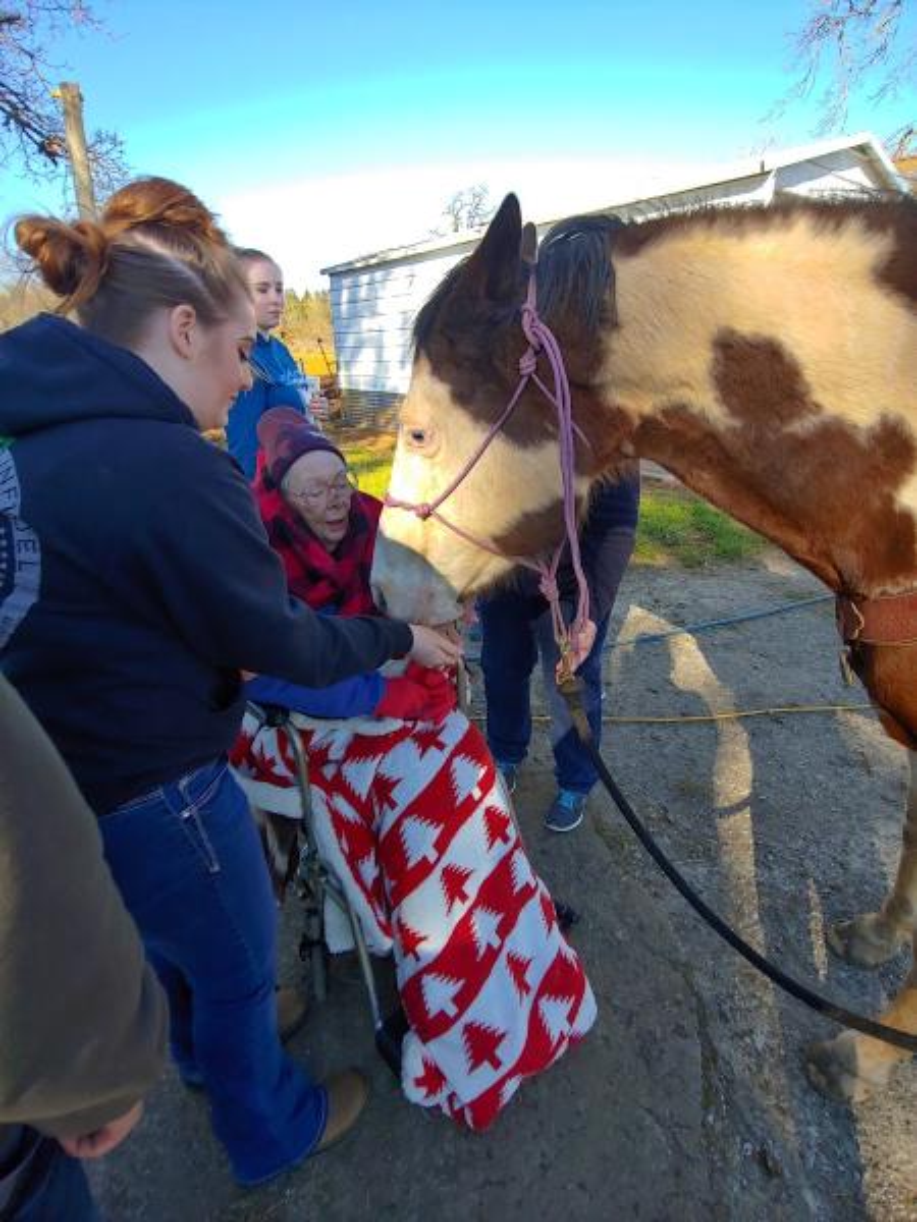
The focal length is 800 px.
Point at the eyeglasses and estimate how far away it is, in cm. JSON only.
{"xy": [325, 489], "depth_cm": 170.2}
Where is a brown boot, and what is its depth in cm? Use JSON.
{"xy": [343, 1106], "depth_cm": 153.6}
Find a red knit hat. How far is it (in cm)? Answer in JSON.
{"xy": [288, 440], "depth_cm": 173.7}
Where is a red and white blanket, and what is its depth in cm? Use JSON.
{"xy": [437, 899], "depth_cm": 151.3}
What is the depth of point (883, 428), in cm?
121.2
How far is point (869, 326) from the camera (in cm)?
118.2
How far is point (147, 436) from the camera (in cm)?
99.7
